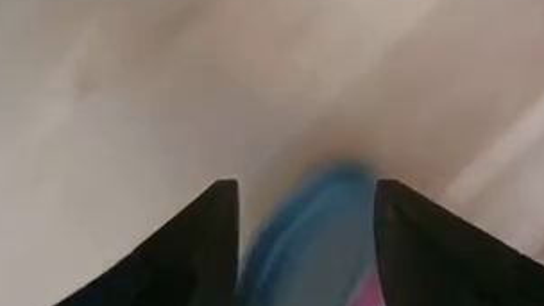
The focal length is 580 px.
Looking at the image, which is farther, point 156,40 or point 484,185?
point 484,185

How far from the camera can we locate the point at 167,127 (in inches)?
6.68

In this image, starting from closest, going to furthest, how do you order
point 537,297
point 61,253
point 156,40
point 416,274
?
point 537,297
point 416,274
point 156,40
point 61,253

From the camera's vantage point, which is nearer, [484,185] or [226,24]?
[226,24]

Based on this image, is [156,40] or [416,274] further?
[156,40]

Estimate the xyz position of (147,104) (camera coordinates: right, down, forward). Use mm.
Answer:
(-36, -14, 166)

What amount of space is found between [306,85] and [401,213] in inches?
3.32

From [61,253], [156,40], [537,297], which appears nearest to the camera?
[537,297]

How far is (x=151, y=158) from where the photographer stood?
17.2 centimetres

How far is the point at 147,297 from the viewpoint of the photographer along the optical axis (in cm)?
6.4

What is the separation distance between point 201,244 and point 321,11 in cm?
10.2

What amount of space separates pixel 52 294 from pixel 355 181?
102 mm

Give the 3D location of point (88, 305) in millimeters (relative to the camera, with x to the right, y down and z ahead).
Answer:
(-20, 16, 63)

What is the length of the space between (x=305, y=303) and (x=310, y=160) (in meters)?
0.04

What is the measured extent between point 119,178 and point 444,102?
0.10m

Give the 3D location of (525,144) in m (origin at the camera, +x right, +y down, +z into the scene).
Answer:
(0.079, -0.003, 0.185)

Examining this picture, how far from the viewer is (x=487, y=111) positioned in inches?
7.07

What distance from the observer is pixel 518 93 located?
179 millimetres

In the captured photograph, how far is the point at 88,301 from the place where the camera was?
64mm

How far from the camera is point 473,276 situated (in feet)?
0.23

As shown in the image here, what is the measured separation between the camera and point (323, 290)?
182 mm

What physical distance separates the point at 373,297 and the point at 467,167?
0.167 ft

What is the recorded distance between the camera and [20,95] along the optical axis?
0.529ft
